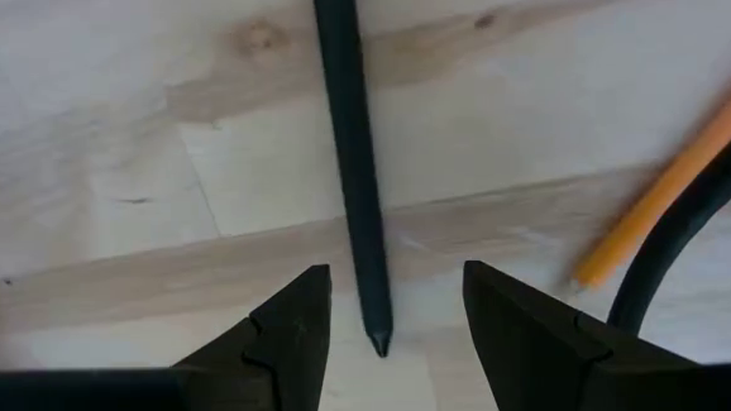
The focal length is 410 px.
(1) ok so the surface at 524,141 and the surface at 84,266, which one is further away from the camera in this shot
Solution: the surface at 84,266
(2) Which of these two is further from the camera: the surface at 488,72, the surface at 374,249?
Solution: the surface at 374,249
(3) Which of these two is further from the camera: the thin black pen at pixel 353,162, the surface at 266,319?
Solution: the thin black pen at pixel 353,162
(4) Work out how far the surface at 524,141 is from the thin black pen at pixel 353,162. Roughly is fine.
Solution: ~5 cm
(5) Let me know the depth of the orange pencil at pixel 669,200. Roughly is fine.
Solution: ~12 cm
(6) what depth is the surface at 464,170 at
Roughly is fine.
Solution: ~12 cm
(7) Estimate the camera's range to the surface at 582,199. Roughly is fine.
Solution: ~12 cm
